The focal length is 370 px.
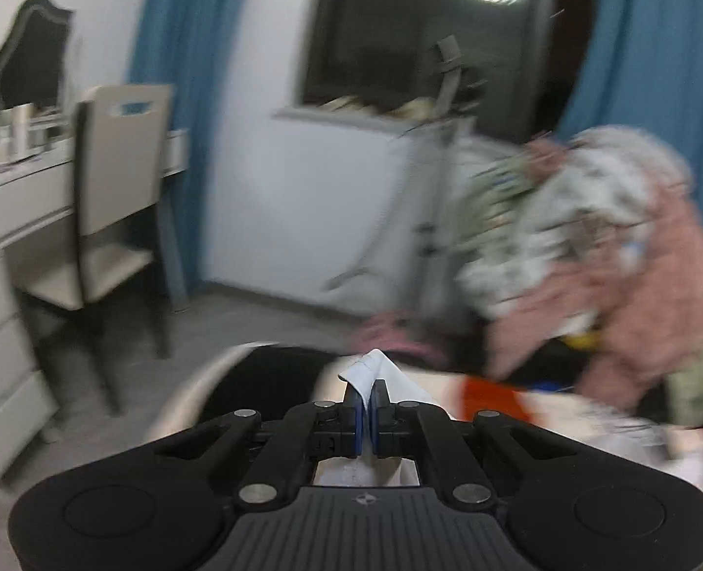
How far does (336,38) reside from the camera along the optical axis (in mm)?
1165

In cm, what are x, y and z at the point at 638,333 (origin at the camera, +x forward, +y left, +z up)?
(63.3, -64.6, -10.3)

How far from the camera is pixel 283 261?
1457mm

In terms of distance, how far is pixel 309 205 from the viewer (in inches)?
52.95

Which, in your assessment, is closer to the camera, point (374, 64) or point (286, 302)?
point (374, 64)

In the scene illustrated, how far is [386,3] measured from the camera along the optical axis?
3.540 ft

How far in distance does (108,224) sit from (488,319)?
40.64 inches

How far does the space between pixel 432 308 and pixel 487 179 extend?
0.482 meters

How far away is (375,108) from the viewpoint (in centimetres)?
126.1

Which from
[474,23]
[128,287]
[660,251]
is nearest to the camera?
[660,251]

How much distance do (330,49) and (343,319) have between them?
1.096 m

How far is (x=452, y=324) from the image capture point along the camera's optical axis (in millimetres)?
1251

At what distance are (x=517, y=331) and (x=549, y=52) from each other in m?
1.111

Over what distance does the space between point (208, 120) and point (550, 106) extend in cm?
131.7

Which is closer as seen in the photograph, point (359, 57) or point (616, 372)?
point (616, 372)

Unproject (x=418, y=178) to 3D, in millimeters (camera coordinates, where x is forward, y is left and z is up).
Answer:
(1127, -214, 345)

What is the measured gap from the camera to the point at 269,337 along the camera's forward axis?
135.6cm

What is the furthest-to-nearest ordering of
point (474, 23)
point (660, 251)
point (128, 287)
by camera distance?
1. point (128, 287)
2. point (474, 23)
3. point (660, 251)

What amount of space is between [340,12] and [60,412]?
169.3cm

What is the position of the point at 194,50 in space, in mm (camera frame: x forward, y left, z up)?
(1051, 583, 868)

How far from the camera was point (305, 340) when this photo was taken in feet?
4.498

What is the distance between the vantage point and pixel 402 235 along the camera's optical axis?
1271 millimetres

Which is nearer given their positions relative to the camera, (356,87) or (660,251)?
(660,251)
